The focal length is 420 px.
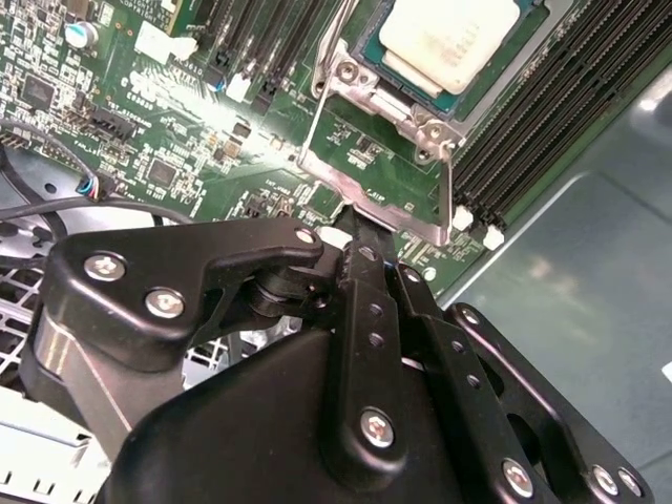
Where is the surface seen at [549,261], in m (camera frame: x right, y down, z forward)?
(0.097, 0.005, 0.186)

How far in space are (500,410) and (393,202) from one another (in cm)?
13.8

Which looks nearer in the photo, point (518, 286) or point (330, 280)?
point (330, 280)

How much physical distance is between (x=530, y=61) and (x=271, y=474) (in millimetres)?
182

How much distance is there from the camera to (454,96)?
173 mm

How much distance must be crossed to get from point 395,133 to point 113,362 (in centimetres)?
15.5

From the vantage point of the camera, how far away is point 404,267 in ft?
0.439

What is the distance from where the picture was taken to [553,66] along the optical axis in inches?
6.75

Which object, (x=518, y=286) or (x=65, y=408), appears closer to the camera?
(x=65, y=408)

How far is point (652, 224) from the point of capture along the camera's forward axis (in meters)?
0.151

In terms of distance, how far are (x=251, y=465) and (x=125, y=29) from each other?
0.175 m

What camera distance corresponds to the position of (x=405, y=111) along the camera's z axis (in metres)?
0.178

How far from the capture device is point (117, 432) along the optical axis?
0.060 meters

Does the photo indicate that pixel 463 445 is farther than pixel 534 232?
No

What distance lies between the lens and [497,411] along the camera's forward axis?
8.0cm

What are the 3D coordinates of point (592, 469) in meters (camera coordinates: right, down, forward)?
(0.050, 0.043, 0.080)

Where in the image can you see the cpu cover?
[420, 215]

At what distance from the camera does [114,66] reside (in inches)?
6.74
